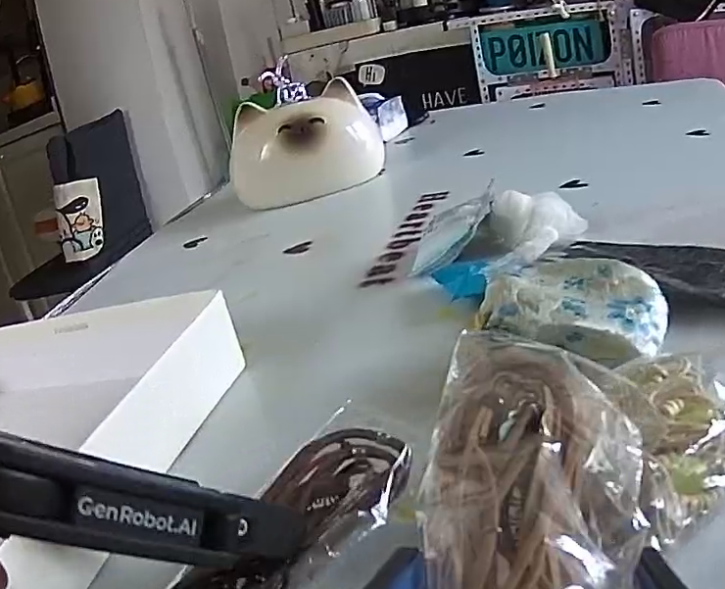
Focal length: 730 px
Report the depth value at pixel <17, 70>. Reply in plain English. From where the picture was taken, pixel <17, 70> is about 251.3 centimetres away.
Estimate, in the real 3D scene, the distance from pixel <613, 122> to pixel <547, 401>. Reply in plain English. Going straight from pixel <613, 122> to pixel <547, 401> covers 73.3 centimetres.
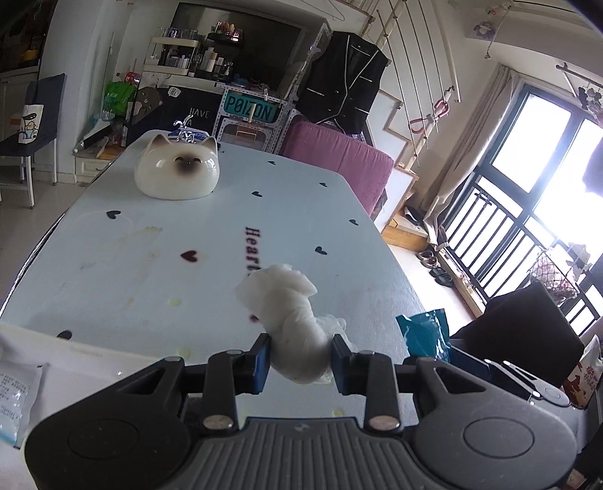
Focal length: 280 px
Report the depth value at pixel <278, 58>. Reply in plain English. From where the picture was taken, pixel <278, 58> is about 161.2 centimetres away.
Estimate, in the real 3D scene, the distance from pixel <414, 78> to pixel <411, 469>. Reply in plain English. Going straight from pixel <414, 78> to pixel <411, 469> covers 213.7 centimetres.
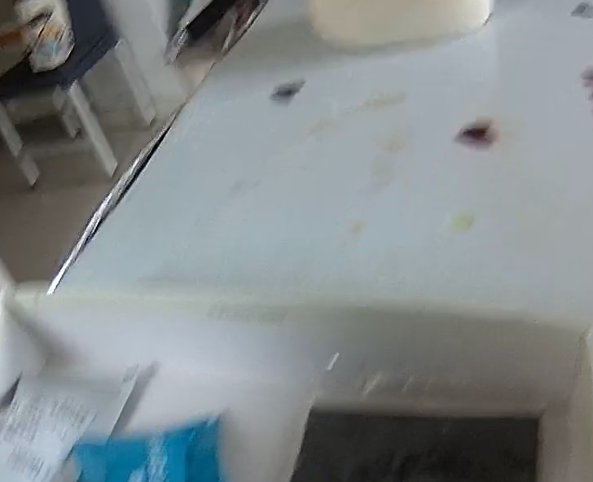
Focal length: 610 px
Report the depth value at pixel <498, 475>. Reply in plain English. From where the picture was taken, pixel <498, 475> is about 20.1 centimetres away.
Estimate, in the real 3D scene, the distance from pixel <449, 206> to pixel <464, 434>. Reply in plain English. Going straight from pixel <449, 206> to pixel <464, 434> covers 15.5 centimetres.
